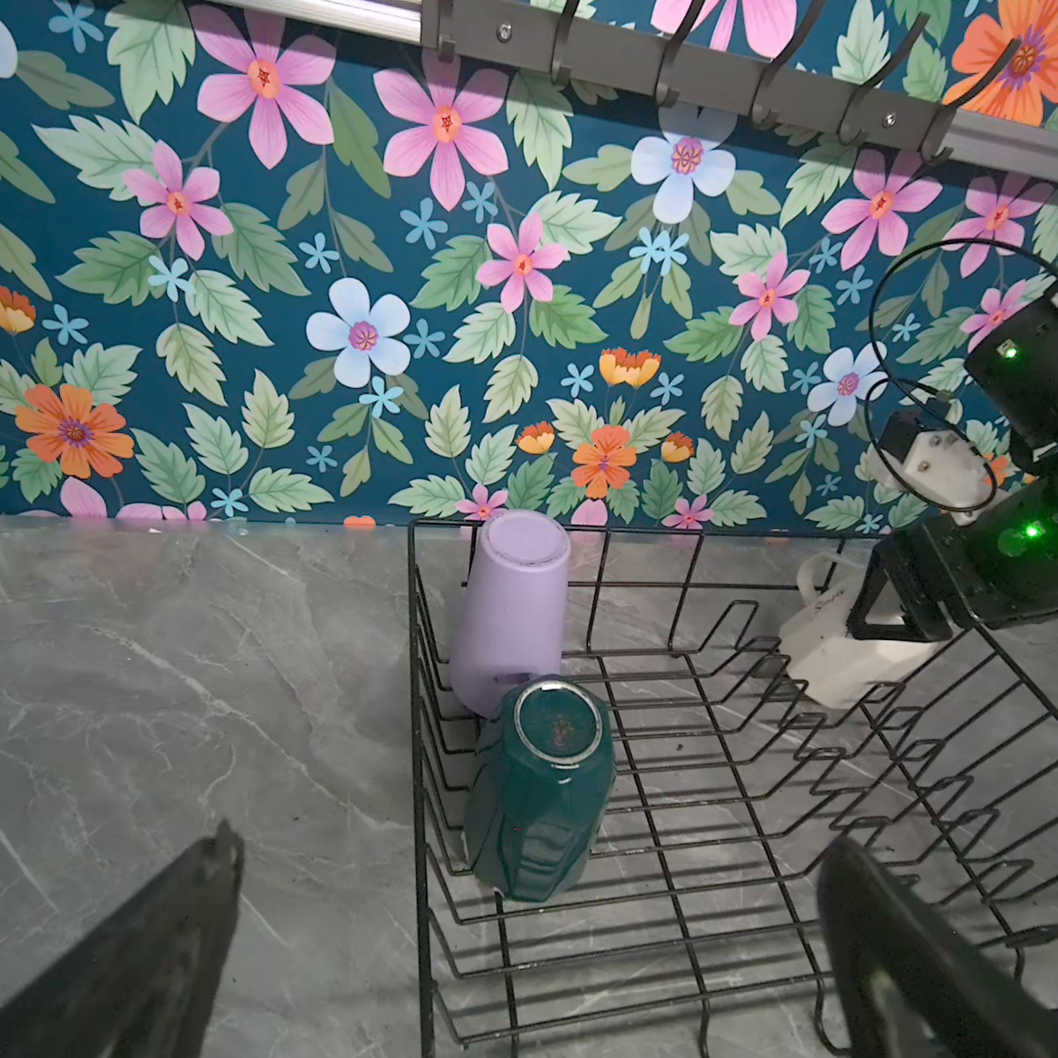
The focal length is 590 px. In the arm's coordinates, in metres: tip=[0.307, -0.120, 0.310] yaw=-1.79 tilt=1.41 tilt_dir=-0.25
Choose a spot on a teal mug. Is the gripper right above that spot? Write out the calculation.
Teal mug: at (547, 747)
Spot straight below the gripper: below the picture
Error right in the picture ≈ 0.041 m
Error up in the picture ≈ 0.134 m
Picture right, in the arm's axes = (cos(yaw), sin(yaw)) = (cos(-1.79), sin(-1.79)) = (-0.217, -0.976)
Picture up, in the arm's axes = (-sin(yaw), cos(yaw)) = (0.976, -0.217)
Move = error right · picture right + error up · picture up = 0.041 · (-0.217, -0.976) + 0.134 · (0.976, -0.217) = (0.122, -0.069) m
Goal = tip + move = (0.307, -0.120) + (0.122, -0.069) = (0.429, -0.189) m
Length of the move = √(0.122² + (-0.069)²) = 0.140 m
Lined up (within 0.02 m)? 0.140 ≥ 0.02, so no
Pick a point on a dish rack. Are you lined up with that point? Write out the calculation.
Dish rack: at (730, 949)
Spot straight below the gripper: below the picture
Error right in the picture ≈ 0.185 m
Error up in the picture ≈ 0.108 m
Picture right, in the arm's axes = (cos(yaw), sin(yaw)) = (cos(-1.79), sin(-1.79)) = (-0.217, -0.976)
Picture up, in the arm's axes = (-sin(yaw), cos(yaw)) = (0.976, -0.217)
Move = error right · picture right + error up · picture up = 0.185 · (-0.217, -0.976) + 0.108 · (0.976, -0.217) = (0.065, -0.204) m
Goal = tip + move = (0.307, -0.120) + (0.065, -0.204) = (0.372, -0.324) m
Length of the move = √(0.065² + (-0.204)²) = 0.214 m
Lined up (within 0.02 m)? 0.214 ≥ 0.02, so no
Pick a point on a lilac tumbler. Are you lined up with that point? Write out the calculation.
Lilac tumbler: at (506, 651)
Spot straight below the gripper: below the picture
Error right in the picture ≈ 0.025 m
Error up in the picture ≈ 0.233 m
Picture right, in the arm's axes = (cos(yaw), sin(yaw)) = (cos(-1.79), sin(-1.79)) = (-0.217, -0.976)
Picture up, in the arm's axes = (-sin(yaw), cos(yaw)) = (0.976, -0.217)
Move = error right · picture right + error up · picture up = 0.025 · (-0.217, -0.976) + 0.233 · (0.976, -0.217) = (0.222, -0.075) m
Goal = tip + move = (0.307, -0.120) + (0.222, -0.075) = (0.529, -0.195) m
Length of the move = √(0.222² + (-0.075)²) = 0.234 m
Lined up (within 0.02 m)? 0.234 ≥ 0.02, so no
